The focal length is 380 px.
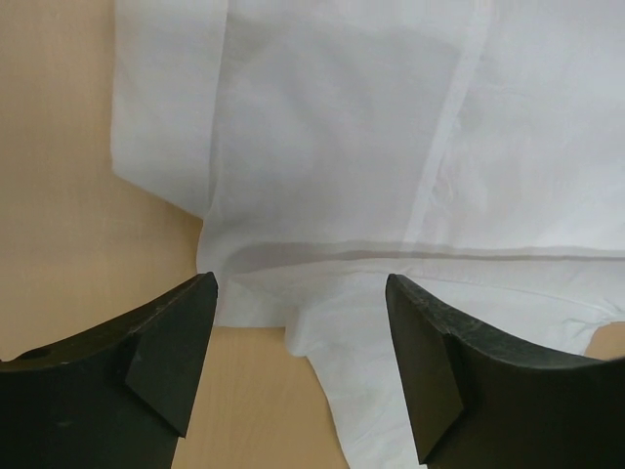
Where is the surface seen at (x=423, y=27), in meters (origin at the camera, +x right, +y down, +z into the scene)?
(0.044, -0.087, 0.155)

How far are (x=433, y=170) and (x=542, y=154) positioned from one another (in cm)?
6.1

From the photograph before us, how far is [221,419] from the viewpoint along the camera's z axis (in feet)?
0.73

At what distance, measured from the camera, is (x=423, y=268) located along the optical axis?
20.9cm

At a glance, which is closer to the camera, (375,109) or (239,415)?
(375,109)

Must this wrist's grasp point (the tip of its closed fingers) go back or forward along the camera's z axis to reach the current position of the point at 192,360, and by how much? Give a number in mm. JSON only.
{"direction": "back", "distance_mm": 25}

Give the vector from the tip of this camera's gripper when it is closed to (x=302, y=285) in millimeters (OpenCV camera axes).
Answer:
(-1, 8, 50)

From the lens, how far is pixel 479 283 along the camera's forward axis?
22.1 centimetres

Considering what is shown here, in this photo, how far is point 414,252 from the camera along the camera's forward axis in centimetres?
20.4

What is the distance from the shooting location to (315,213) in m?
0.18

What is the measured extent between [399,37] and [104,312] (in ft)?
0.59

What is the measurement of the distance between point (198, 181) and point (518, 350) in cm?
13.7

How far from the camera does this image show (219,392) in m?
0.21

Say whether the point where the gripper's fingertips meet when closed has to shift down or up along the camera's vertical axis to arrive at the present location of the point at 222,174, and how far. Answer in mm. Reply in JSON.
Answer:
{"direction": "up", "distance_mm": 45}

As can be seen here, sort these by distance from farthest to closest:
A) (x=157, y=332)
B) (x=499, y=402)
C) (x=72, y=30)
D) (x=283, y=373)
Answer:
1. (x=283, y=373)
2. (x=72, y=30)
3. (x=157, y=332)
4. (x=499, y=402)

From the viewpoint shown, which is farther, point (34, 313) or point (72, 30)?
point (34, 313)

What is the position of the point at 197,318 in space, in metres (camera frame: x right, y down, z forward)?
(-0.040, 0.027, 0.131)

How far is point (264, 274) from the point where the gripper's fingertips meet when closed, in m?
0.05

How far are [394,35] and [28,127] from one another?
0.15 meters

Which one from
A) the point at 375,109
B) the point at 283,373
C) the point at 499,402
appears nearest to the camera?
the point at 499,402

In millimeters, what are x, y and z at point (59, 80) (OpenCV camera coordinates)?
(-95, -59, 140)

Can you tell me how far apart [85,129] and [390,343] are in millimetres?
186

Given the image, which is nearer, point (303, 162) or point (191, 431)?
point (303, 162)

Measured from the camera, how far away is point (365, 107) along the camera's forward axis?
0.541ft

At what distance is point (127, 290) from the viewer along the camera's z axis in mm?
179

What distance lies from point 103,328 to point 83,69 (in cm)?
10.4

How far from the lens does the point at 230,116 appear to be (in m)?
0.16
